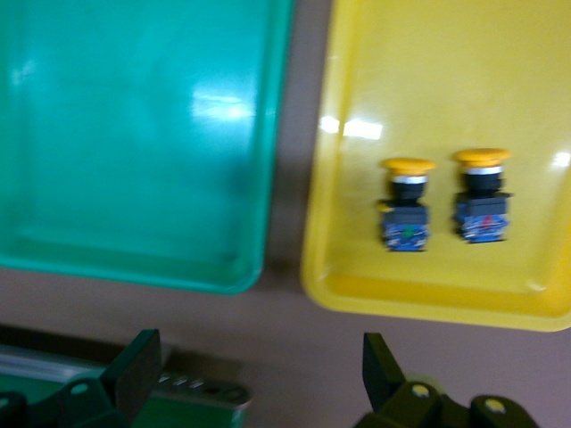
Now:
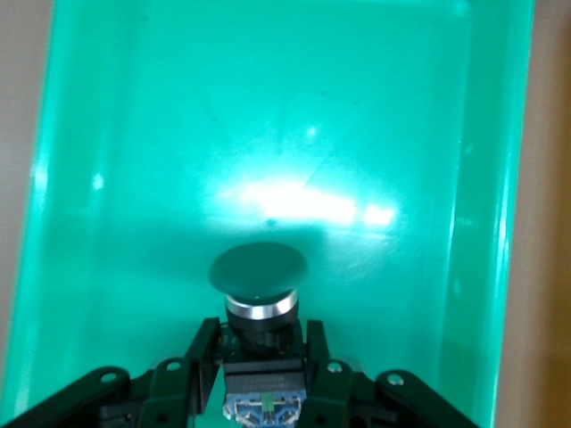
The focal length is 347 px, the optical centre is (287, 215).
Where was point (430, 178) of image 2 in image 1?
[244, 57]
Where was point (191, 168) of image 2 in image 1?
[77, 48]
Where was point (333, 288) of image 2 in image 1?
[179, 134]
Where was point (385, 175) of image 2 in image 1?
[212, 54]
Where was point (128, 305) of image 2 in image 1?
[48, 144]
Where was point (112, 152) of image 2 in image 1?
[20, 35]
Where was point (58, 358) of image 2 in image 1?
[6, 175]
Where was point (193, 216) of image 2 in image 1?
[83, 83]
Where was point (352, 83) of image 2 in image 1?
out of view
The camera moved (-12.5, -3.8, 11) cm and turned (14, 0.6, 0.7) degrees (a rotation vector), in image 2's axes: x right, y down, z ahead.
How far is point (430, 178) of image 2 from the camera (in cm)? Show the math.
Same point in image 1: (244, 57)
Lens distortion: small
With the camera's turn undone = (244, 57) rotated by (-14, -0.6, -0.7) degrees = (242, 151)
Parallax in x = 242 - 430 = -188 px
Pixels from centre = 242 - 287 = -45 px
Depth = (focal length × move right - pixels from centre × move ahead) / parallax = (347 × (-12.5) - (-45) × 11) / (-188) = (-4337.5 - (-495)) / (-188) = -3842.5 / (-188) = 20.4 cm
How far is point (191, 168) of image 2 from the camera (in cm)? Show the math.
Same point in image 1: (77, 48)
Lens distortion: small
With the camera's turn undone = (77, 48) rotated by (-14, -0.6, -0.7) degrees = (88, 145)
Parallax in x = 88 - 191 = -103 px
Pixels from centre = 88 - 287 = -199 px
Depth = (focal length × move right - pixels from centre × move ahead) / parallax = (347 × (-12.5) - (-199) × 11) / (-103) = (-4337.5 - (-2189)) / (-103) = -2148.5 / (-103) = 20.9 cm
